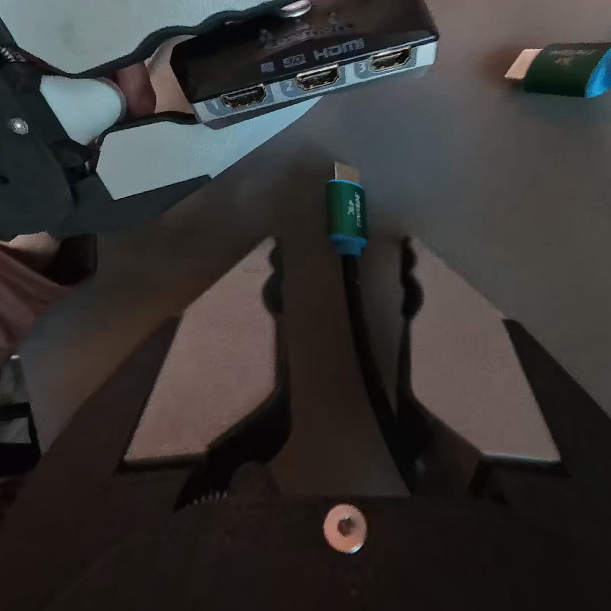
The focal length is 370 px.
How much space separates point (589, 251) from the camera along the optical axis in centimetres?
11.5

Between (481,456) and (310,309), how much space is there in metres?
0.116

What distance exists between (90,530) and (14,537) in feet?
0.033

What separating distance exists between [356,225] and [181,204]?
0.129 metres

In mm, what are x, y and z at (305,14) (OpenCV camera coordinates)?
(1, -107, 127)

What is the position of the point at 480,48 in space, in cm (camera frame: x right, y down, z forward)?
(7.7, -11.2, 14.3)

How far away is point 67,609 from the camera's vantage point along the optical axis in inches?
1.94

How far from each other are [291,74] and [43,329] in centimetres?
26.4

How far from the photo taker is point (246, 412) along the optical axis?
0.073m

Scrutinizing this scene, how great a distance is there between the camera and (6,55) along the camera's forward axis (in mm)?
133

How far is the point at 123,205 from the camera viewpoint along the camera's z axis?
162 millimetres

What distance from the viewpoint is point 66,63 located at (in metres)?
0.130

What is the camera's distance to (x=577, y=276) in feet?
0.380

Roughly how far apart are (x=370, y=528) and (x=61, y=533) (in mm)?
44

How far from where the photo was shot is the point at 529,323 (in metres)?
0.122

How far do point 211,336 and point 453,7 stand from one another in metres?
0.182

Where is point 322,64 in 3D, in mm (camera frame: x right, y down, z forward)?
(7, -81, 117)

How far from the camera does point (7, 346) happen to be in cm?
28.2
